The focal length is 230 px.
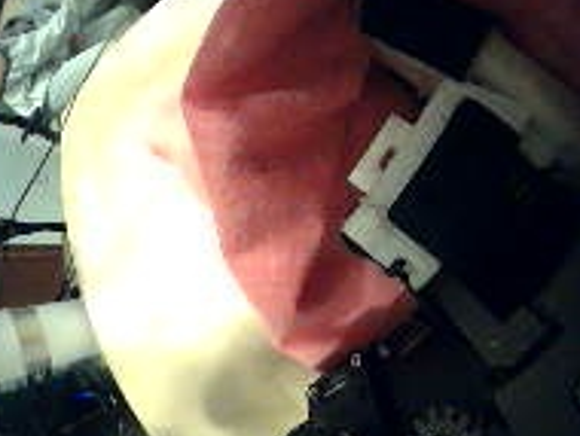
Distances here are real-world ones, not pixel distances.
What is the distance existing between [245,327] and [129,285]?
5.90 inches

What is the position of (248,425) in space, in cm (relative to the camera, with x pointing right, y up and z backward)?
(-3.8, -19.4, -16.5)

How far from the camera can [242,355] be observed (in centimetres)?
17.2

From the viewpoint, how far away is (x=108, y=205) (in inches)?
9.23

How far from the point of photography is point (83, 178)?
10.30 inches

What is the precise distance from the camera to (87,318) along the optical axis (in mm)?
246

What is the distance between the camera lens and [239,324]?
0.175m

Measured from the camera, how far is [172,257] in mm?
200

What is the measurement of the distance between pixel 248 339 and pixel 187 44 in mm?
323

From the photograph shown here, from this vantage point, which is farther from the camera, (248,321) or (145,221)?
(145,221)

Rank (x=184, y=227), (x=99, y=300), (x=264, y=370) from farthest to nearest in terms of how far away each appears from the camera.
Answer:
1. (x=99, y=300)
2. (x=184, y=227)
3. (x=264, y=370)

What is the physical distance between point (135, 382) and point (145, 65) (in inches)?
16.30

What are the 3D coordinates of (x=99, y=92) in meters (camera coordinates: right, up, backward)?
(-0.314, 0.209, -0.278)

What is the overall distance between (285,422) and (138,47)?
503 mm

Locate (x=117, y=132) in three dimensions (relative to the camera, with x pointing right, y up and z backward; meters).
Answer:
(-0.221, 0.111, -0.241)

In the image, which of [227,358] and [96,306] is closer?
[227,358]

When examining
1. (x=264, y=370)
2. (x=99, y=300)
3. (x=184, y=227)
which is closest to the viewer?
(x=264, y=370)

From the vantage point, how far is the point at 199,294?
0.188 meters

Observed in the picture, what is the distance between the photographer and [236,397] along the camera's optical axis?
0.171 meters

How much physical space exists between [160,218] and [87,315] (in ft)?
0.739

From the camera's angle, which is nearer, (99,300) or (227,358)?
(227,358)

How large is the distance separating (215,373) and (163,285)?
9.8 centimetres

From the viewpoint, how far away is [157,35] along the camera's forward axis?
244 millimetres
